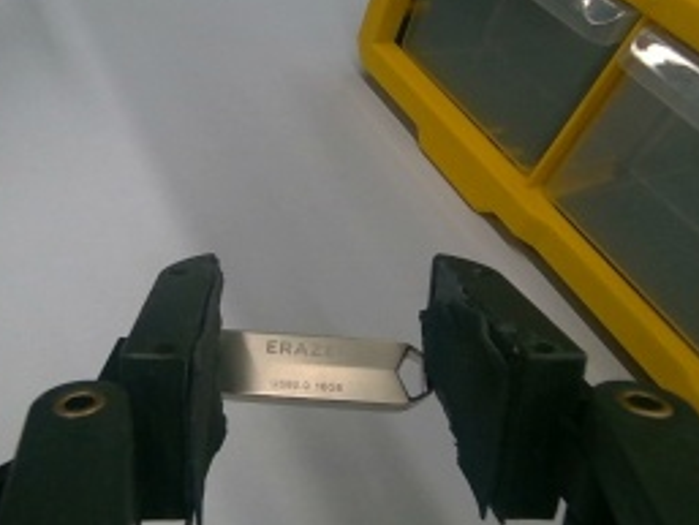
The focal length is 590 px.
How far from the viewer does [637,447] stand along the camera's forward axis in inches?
2.45

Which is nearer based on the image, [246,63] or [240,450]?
[240,450]

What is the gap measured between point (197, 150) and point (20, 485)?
9.32 inches

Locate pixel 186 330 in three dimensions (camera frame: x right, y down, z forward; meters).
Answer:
(-0.021, 0.009, 0.075)

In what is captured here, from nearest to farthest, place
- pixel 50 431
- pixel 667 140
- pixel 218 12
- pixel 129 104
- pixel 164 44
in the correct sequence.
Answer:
pixel 50 431
pixel 667 140
pixel 129 104
pixel 164 44
pixel 218 12

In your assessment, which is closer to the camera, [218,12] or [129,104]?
[129,104]

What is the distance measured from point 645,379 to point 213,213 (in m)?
0.189

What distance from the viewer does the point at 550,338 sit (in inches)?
3.07

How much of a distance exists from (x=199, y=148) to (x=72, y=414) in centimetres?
22.7

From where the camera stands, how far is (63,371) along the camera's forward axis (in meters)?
0.184

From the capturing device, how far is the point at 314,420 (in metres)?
0.201

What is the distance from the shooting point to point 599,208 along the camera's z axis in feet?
0.846

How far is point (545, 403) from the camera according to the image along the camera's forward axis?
0.245ft

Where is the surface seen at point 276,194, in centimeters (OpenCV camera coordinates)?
(-3.4, -3.1, 26.7)

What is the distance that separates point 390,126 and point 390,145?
0.017m

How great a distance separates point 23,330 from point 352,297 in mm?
123

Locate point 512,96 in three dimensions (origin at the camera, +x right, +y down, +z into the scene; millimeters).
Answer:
(72, -75, 279)

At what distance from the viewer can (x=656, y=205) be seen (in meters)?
0.238

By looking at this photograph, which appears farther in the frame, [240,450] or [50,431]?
[240,450]

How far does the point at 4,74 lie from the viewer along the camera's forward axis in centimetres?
26.6

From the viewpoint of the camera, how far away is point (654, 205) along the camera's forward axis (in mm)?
239

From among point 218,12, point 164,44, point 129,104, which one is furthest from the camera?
point 218,12

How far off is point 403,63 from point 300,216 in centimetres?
11.8
